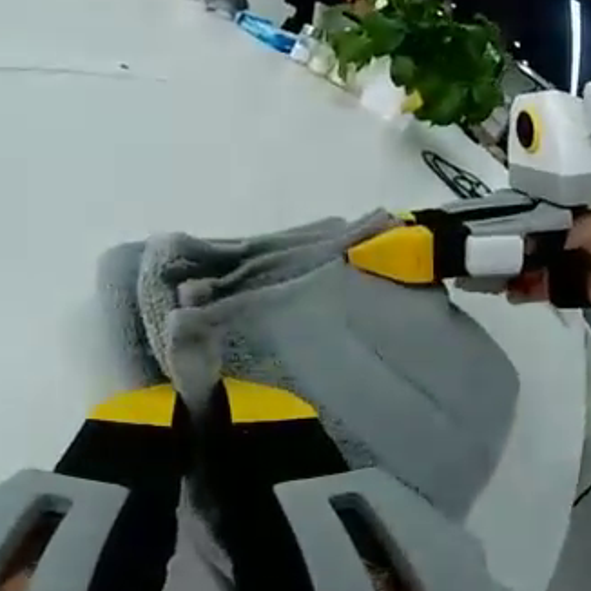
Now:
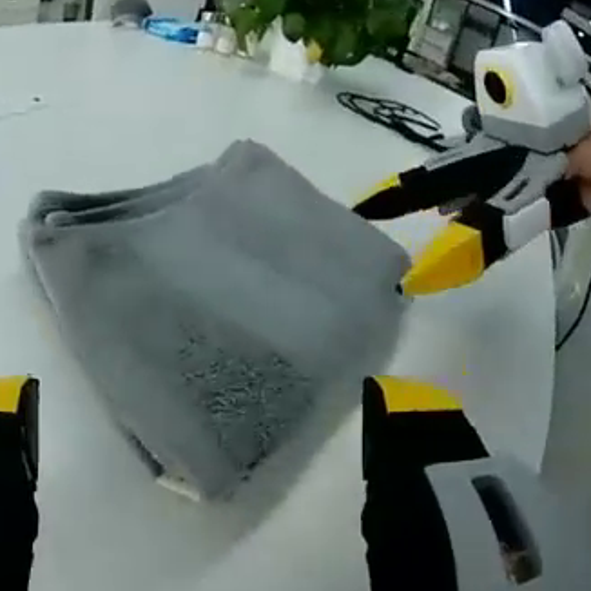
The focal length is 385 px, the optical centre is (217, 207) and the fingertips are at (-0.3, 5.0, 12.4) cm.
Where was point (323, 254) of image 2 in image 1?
[443, 361]
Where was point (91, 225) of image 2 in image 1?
[226, 299]
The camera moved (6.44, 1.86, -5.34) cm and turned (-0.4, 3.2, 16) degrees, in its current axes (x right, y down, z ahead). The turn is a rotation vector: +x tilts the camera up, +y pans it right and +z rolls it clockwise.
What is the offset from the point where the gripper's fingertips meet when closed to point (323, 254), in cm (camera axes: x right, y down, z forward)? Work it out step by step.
Same point in image 1: (443, 361)
Lens distortion: too large to triangulate
Depth by eye ≈ 20.2 cm
Right of the camera ≈ 5.8 cm
Down from the camera ≈ 2.6 cm
Offset = (right, down, depth) - fingertips = (5.8, 2.6, 20.2) - (-0.3, 5.0, 12.4) = (6.1, -2.4, 7.8) cm
Is that point where the fingertips would close? no
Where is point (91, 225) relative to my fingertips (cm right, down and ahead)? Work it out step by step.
Same point in image 1: (226, 299)
Lens distortion: small
Without the rotation = (226, 299) rotated by (0.4, -3.2, -16) degrees = (229, 293)
Shift in x = 229 - 91 = 138 px
Pixels from centre = 229 - 217 = 12 px
Depth = (focal length * move right - pixels from centre * move ahead) / shift = (385 * 6.44 - 12 * (-5.34)) / 138 = (2479.4 - (-64.08)) / 138 = 2543.48 / 138 = 18.4 cm
Right of the camera ≈ -6.2 cm
Down from the camera ≈ 0.9 cm
Offset = (right, down, depth) - fingertips = (-6.2, 0.9, 18.4) - (-0.3, 5.0, 12.4) = (-5.9, -4.1, 6.0) cm
Is that point where the fingertips would close? no
